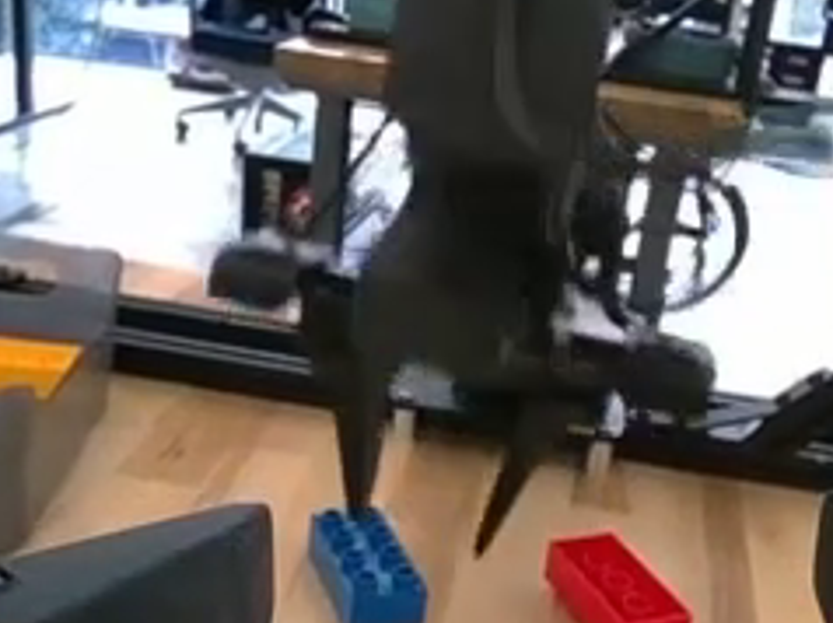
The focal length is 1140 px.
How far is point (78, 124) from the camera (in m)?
4.464
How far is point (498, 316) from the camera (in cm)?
33.8
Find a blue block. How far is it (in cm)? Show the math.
Location: (369, 579)
Edges: (327, 589), (404, 554)
Apparent span = √((404 - 327)² + (589 - 554)²) = 85 px
True span ≈ 3.4 cm
Distance = focal length · true span / apparent span = 1140 · 3.4 / 85 = 45.6 cm
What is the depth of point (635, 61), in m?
2.043
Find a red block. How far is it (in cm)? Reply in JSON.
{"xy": [610, 589], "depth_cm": 47.3}
